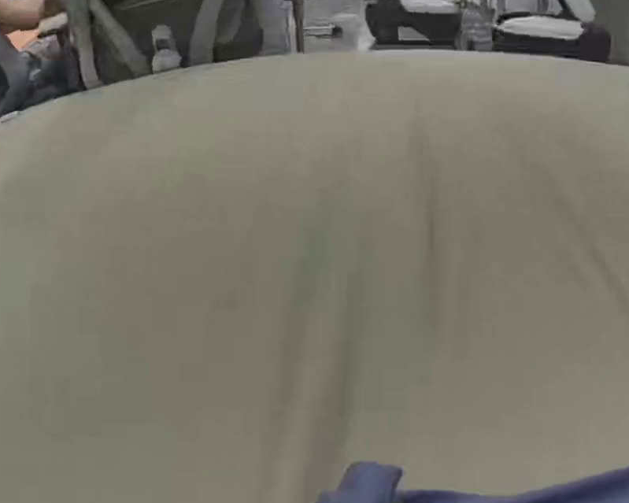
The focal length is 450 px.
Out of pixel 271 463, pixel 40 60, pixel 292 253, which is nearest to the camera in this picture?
pixel 271 463

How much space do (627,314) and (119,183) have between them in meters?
0.379

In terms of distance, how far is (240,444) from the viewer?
155 millimetres

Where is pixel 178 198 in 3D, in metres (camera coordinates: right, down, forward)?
(-0.101, -0.040, 0.323)

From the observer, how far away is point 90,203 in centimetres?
34.1

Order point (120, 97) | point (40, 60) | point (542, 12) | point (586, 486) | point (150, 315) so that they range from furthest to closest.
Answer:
point (542, 12) > point (40, 60) > point (120, 97) > point (150, 315) > point (586, 486)

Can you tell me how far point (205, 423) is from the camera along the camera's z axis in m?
0.164

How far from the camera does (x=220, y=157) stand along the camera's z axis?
377mm

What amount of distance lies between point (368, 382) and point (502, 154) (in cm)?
24.7

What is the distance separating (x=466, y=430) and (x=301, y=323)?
0.290 feet

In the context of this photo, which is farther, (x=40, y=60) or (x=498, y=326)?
(x=40, y=60)

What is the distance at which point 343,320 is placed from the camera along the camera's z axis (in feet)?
0.665

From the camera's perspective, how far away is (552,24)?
2.156m

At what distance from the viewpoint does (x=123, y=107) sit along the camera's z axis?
588mm

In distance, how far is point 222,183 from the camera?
33.3cm

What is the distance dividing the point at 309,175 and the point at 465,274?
0.491ft

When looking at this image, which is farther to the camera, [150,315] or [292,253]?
[292,253]

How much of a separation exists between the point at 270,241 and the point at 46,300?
0.143 m

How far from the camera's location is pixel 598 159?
1.070ft

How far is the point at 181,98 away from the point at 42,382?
0.468m

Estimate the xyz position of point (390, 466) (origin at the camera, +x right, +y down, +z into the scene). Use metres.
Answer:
(0.026, 0.074, 0.141)

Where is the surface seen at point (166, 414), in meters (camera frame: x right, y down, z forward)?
(-0.062, 0.065, 0.169)
